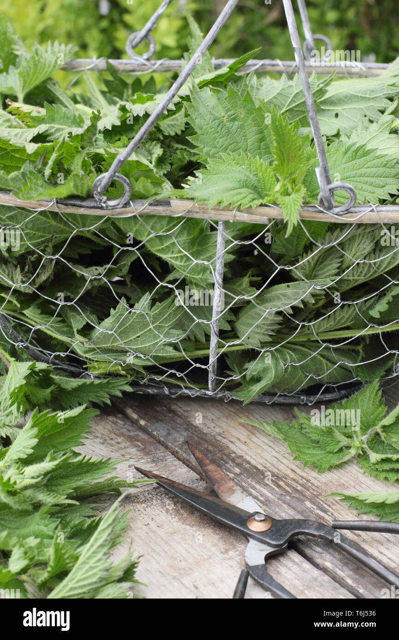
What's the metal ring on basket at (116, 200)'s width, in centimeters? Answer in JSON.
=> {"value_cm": 2.7}
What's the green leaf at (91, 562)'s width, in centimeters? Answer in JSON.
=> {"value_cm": 3.7}
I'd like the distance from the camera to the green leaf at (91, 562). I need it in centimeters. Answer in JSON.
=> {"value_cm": 57.2}
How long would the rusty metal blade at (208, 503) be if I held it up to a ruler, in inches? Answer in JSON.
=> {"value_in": 3.9}
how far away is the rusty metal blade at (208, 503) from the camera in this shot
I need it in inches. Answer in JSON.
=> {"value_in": 25.3}
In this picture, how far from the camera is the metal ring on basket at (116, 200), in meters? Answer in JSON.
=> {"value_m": 0.647}
